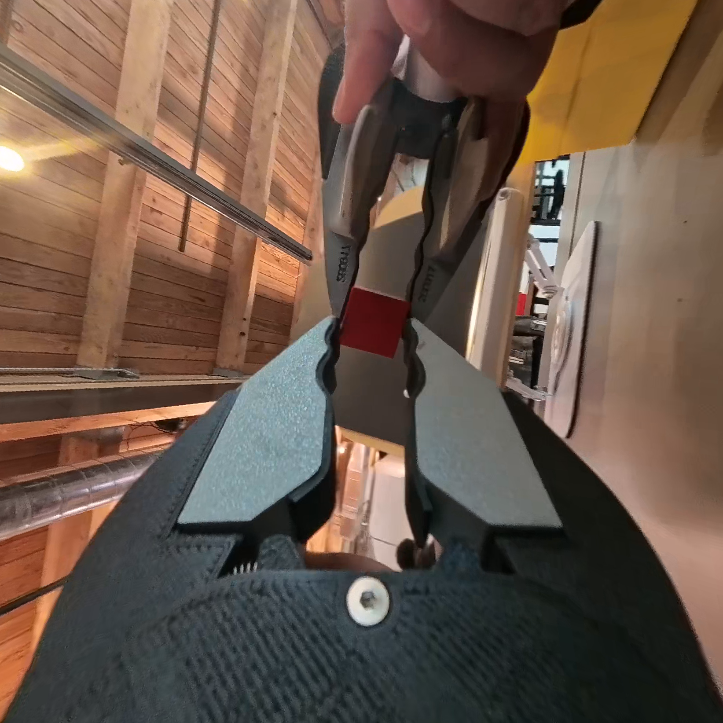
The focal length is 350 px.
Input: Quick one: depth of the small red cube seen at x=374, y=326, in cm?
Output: Its depth is about 14.9 cm.
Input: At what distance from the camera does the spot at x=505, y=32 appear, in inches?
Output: The spot at x=505, y=32 sits about 4.1 in away.
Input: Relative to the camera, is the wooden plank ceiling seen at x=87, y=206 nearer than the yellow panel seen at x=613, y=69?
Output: No.
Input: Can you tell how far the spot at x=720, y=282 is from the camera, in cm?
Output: That's 13.1 cm.
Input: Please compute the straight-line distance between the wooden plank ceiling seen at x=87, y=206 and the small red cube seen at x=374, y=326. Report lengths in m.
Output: I'd say 3.005 m.
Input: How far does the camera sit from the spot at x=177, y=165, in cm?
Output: Depth: 239.1 cm.
